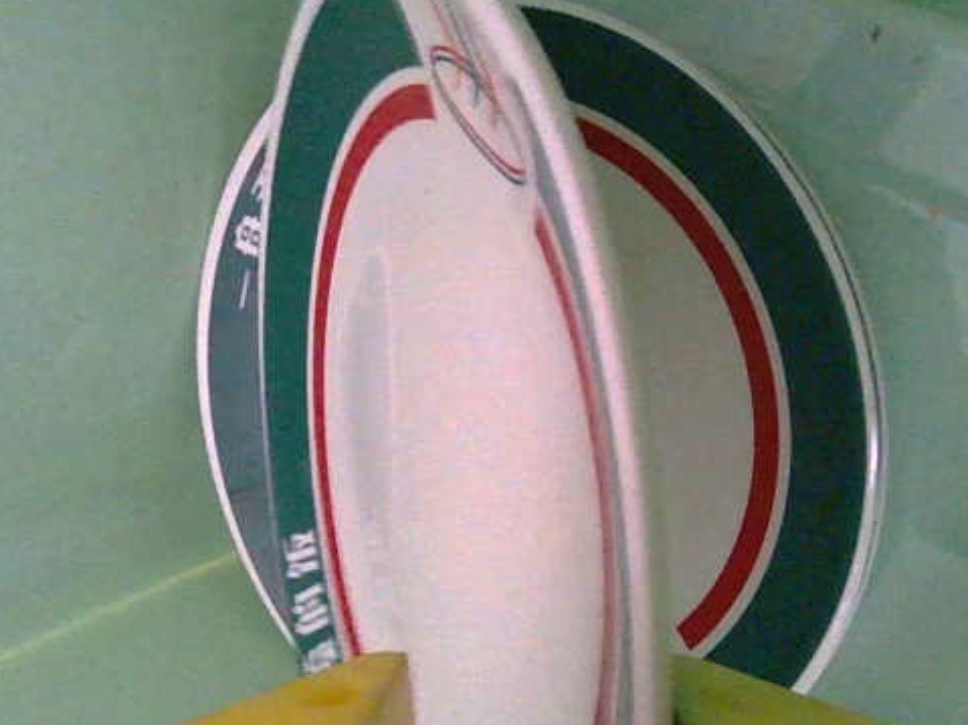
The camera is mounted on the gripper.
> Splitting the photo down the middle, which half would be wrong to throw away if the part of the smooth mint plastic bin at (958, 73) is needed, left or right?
Right
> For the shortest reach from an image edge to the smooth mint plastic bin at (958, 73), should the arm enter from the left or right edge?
Right
